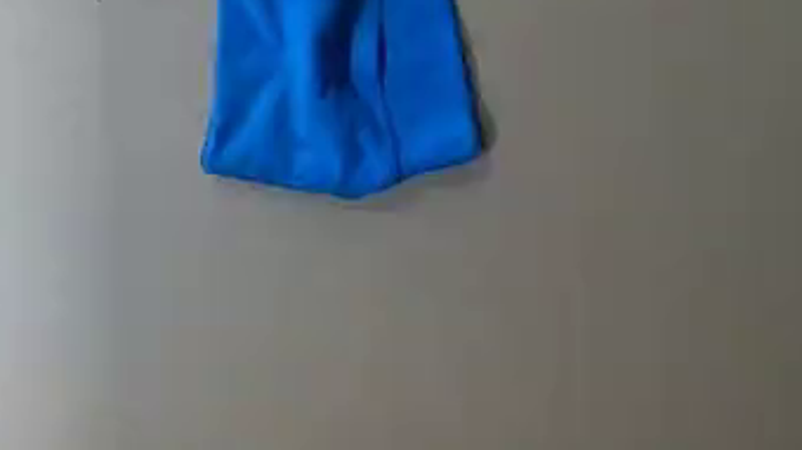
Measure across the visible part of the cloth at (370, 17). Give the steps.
Real size ~ 13.8 cm
Opposite edges: (219, 40), (454, 5)
Apparent size = sqrt((454 - 219)**2 + (40 - 5)**2) = 238 px
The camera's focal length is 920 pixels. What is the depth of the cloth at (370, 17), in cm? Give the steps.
Distance from the camera = focal length * real size / apparent size = 920 * 13.8 / 238 = 53.3 cm
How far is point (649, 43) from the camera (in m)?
0.54
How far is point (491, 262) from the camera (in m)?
0.57
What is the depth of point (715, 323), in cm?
58.3
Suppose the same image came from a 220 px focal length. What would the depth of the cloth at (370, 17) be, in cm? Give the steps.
Distance from the camera = focal length * real size / apparent size = 220 * 13.8 / 238 = 12.8 cm
